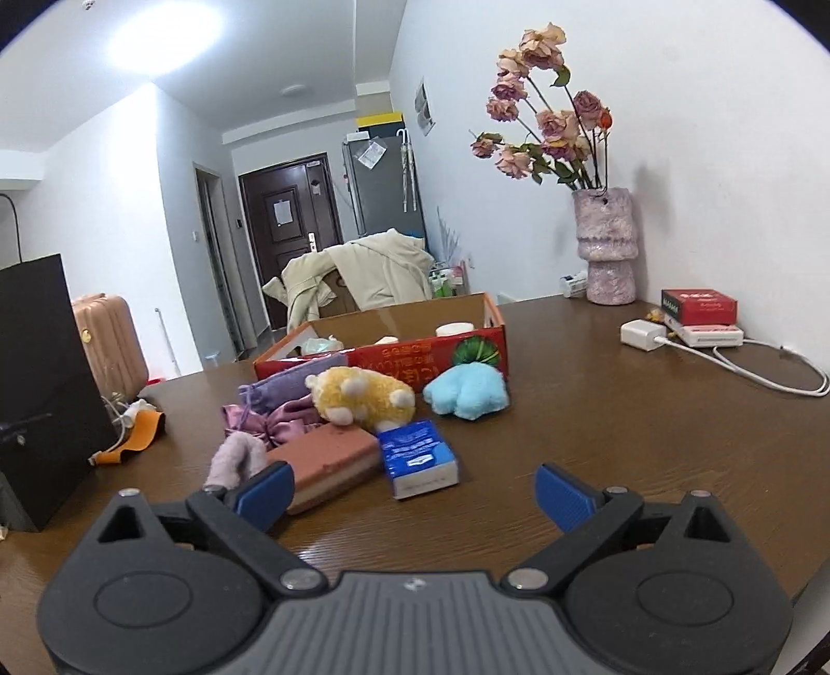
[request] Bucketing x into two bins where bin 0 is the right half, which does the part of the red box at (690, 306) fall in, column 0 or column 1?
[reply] Column 0
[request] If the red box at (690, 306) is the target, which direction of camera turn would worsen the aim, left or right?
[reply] Left
